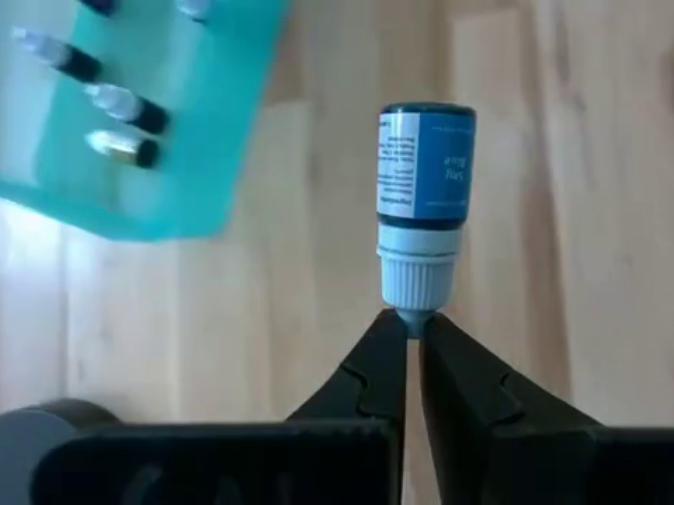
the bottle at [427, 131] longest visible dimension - 4.6 cm
